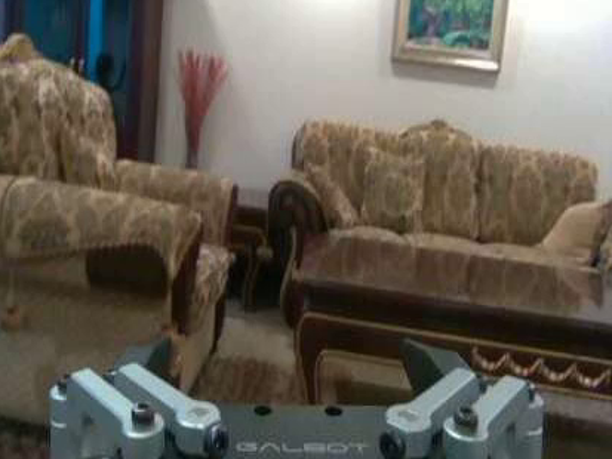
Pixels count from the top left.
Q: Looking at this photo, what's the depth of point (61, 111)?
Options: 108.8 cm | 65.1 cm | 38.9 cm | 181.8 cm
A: 181.8 cm
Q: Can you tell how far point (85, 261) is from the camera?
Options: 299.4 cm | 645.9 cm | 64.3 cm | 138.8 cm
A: 138.8 cm
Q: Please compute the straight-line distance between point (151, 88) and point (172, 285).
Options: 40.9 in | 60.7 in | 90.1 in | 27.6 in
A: 90.1 in
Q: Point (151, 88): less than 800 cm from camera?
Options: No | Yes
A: Yes
